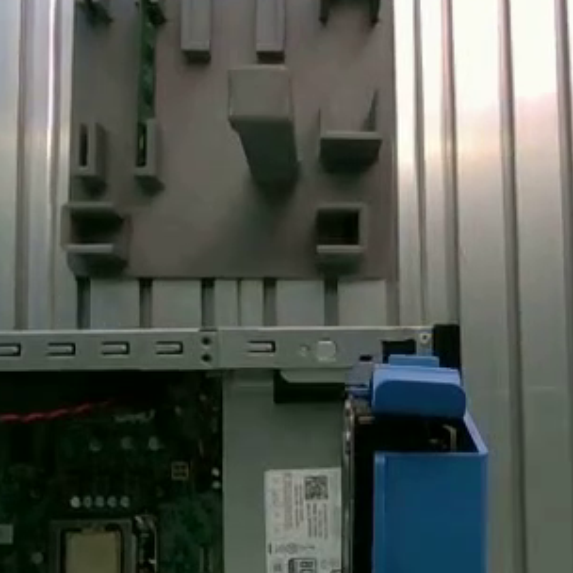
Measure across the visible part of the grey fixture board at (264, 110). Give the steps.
Physical size ≈ 20.6 cm
Edge pixels: (74, 110), (392, 110)
Size in pixels = 392 - 74 = 318 px
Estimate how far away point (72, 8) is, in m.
0.48
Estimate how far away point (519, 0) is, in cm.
50.5
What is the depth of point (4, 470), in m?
0.45
